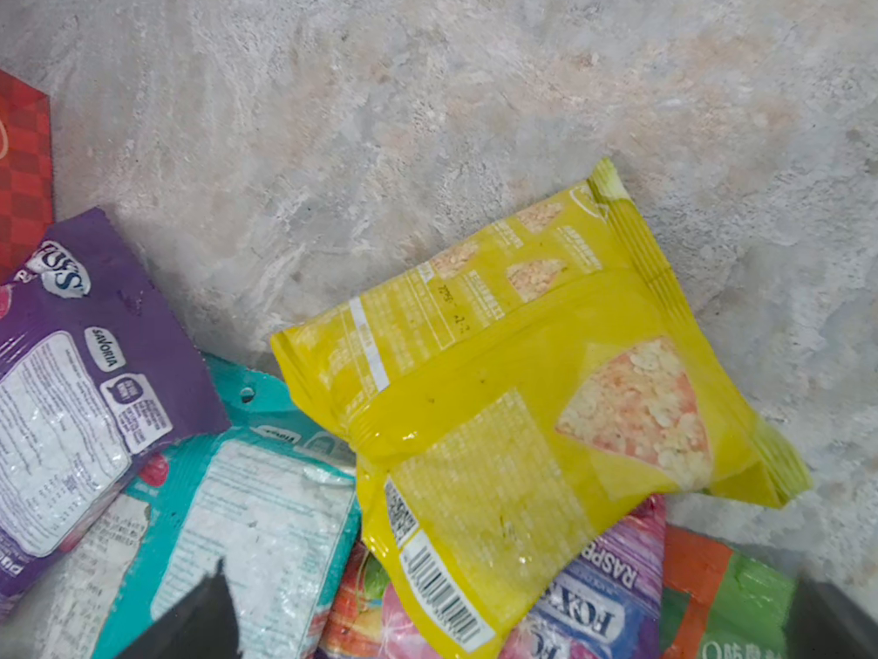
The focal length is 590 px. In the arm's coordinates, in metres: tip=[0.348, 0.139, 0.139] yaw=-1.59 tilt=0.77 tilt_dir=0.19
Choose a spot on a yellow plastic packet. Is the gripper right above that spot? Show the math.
Yellow plastic packet: pixel (519, 406)
Going straight down, the gripper lands at: (550, 563)
Gap right in the picture ~ -0.010 m
Gap up in the picture ~ 0.036 m
Picture right, in the arm's axes = (cos(yaw), sin(yaw)) = (cos(-1.59), sin(-1.59)) = (-0.019, -1.000)
Picture up, in the arm's axes = (-sin(yaw), cos(yaw)) = (1.000, -0.019)
Move = gap right * picture right + gap up * picture up = -0.010 * (-0.019, -1.000) + 0.036 * (1.000, -0.019) = (0.036, 0.009) m
Goal = tip + move = (0.348, 0.139) + (0.036, 0.009) = (0.384, 0.148) m
Length of the move = sqrt(0.036**2 + 0.009**2) = 0.037 m
Lined up (within 0.02 m)? 0.037 >= 0.02, so no
